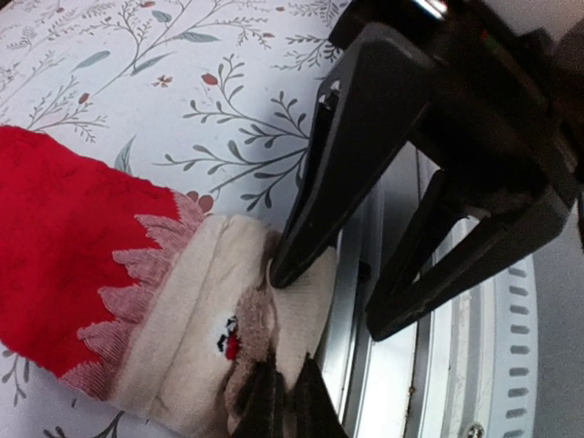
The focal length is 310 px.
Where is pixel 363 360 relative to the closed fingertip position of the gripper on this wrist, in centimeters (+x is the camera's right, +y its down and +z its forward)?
(2.8, 0.4, 1.5)

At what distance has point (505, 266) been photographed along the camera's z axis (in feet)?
0.26

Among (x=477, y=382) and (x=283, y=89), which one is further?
(x=283, y=89)

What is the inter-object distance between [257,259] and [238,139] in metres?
0.06

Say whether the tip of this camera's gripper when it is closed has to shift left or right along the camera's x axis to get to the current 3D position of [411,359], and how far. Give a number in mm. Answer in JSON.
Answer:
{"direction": "right", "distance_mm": 50}

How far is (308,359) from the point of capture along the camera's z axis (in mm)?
88

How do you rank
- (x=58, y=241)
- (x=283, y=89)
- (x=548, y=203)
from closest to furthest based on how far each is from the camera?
(x=548, y=203), (x=58, y=241), (x=283, y=89)

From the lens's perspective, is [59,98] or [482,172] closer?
[482,172]

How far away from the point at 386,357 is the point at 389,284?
0.098 feet

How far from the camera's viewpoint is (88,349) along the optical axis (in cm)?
7.4

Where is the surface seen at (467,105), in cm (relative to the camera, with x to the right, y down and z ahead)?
(4.6, -2.8, 6.8)

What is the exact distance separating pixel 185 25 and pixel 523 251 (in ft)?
0.72

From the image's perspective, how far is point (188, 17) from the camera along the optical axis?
6.97 inches

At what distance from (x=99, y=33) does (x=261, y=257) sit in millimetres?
187

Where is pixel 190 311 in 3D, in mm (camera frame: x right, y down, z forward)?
(-30, 29, 88)

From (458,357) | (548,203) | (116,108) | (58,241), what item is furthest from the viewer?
(116,108)

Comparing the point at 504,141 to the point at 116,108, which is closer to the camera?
the point at 504,141

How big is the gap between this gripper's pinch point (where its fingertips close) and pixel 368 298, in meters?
0.04

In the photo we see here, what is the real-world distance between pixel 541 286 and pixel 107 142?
24.7 cm

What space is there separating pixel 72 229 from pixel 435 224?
140 millimetres

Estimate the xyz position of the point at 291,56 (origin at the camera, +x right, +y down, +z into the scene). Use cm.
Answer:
(0.2, -9.8, 17.6)

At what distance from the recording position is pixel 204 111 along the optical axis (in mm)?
143

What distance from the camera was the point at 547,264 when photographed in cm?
14.8

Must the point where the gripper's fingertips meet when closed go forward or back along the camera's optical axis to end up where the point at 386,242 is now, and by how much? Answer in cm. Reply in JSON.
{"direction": "forward", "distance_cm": 3.9}

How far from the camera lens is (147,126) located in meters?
0.13

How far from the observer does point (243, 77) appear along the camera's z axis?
0.16 meters

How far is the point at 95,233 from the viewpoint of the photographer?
9.4cm
